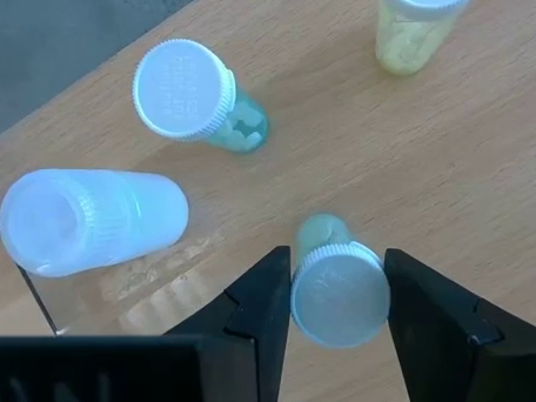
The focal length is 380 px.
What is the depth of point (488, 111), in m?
0.148
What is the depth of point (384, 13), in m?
0.107
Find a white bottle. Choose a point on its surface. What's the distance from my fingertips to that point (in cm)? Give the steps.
Where the fingertips would meet: pixel (342, 267), depth ≈ 11.0 cm
White bottle: pixel (87, 219), depth ≈ 10.7 cm
Ahead = object depth - fingertip depth = 10.7 - 11.0 = -0.3 cm
Right of the fingertips ≈ -7.2 cm
Down from the fingertips ≈ -1.4 cm
Distance = √(ahead² + right² + down²) = √((-0.3)² + (-7.2)² + (-1.4)²) = 7.3 cm
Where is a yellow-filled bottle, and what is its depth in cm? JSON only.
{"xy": [419, 8], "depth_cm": 9.4}
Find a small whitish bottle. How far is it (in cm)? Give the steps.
Pixel: (194, 107)
Edges: (166, 137), (232, 71)
Span in the image = √((232 - 166)² + (137 - 71)²) = 93 px
Real span ≈ 2.5 cm
Distance = focal length · real span / span in the image = 380 · 2.5 / 93 = 10.2 cm
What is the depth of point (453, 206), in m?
0.151
